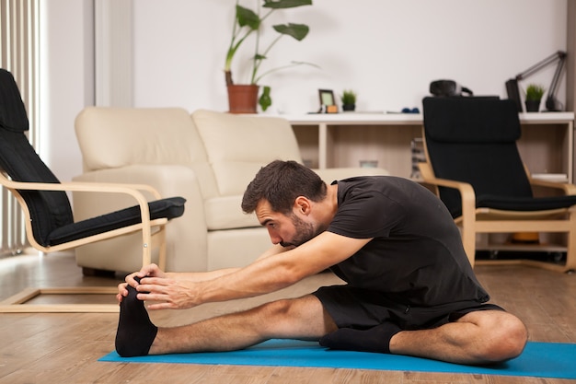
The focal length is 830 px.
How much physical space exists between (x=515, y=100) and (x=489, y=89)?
416mm

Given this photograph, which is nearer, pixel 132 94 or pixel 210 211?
pixel 210 211

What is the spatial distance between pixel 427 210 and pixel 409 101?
365 centimetres

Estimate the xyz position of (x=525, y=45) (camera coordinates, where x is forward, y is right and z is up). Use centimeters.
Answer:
(571, 164, 101)

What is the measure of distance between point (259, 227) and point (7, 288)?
4.29 feet

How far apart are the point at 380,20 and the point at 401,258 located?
3856 millimetres

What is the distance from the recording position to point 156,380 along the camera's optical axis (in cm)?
216

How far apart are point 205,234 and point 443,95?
7.15 feet

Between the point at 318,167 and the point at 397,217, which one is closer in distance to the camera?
the point at 397,217

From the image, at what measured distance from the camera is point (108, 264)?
420 centimetres

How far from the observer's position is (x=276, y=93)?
603cm

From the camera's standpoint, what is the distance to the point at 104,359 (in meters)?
2.42

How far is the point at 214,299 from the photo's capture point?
221 cm

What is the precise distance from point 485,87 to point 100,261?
9.83 feet

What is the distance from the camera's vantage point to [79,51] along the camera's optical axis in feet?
18.2

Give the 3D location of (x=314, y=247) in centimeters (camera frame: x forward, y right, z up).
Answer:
(213, 7, -14)

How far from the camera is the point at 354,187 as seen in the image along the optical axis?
225cm

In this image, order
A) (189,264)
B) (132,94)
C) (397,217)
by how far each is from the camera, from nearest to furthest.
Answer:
(397,217) → (189,264) → (132,94)

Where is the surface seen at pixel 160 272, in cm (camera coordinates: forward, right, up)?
(229, -35, -22)

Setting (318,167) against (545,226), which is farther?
(318,167)

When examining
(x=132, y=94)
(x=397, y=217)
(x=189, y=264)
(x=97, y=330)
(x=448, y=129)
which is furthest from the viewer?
(x=132, y=94)

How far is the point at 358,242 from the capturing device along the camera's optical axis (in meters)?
2.15

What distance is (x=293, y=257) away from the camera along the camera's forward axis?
84.6 inches
